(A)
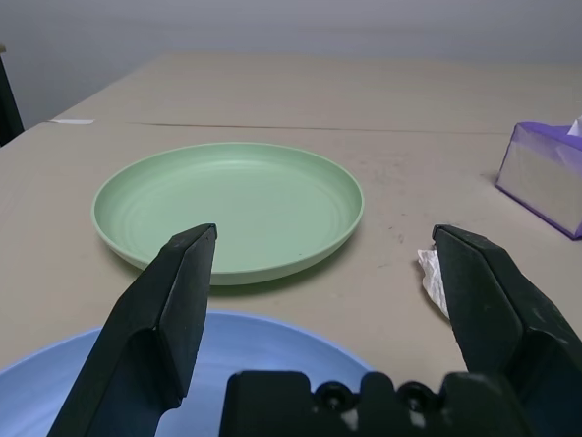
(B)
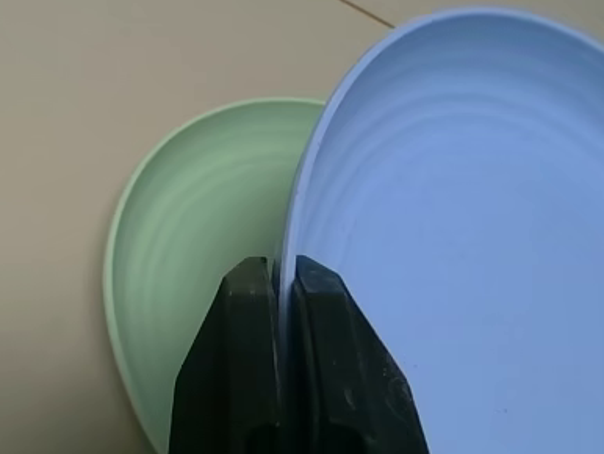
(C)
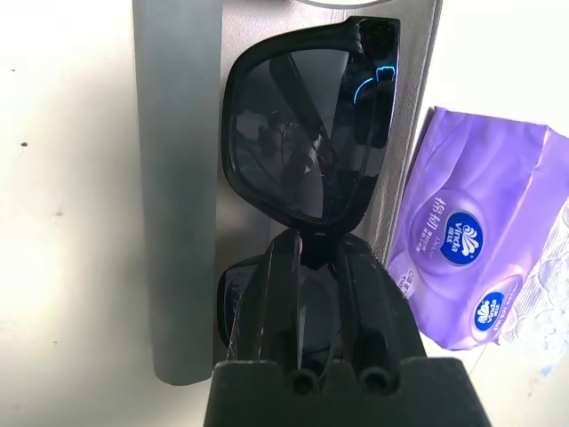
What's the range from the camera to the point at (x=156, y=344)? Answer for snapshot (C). The depth is 5.5 inches.
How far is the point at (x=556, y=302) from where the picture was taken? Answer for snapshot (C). Roughly 7.2 inches from the viewpoint.
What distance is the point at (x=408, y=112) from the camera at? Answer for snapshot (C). The camera is 4.5 inches from the point at (x=408, y=112).
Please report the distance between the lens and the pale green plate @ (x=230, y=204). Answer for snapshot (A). I'd estimate 12.3 inches.
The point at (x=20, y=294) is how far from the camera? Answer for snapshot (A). Maybe 8.9 inches.
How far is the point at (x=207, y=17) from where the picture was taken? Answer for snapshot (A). The camera is 41.8 inches from the point at (x=207, y=17).
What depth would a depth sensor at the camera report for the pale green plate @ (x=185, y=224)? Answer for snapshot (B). Looks like 9.0 inches.
